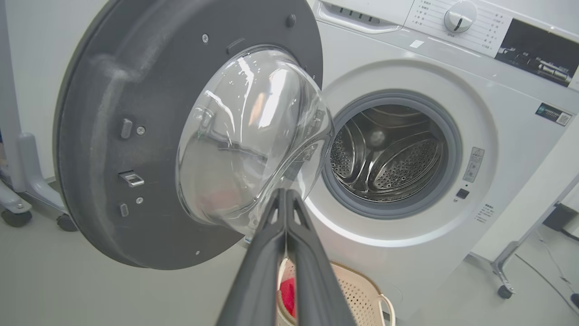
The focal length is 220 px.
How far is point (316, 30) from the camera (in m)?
0.34
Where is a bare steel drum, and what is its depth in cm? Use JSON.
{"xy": [384, 158], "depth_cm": 86.1}
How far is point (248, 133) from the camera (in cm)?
25.9
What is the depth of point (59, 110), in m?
0.15
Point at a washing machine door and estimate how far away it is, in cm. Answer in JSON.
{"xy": [113, 136], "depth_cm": 16.4}
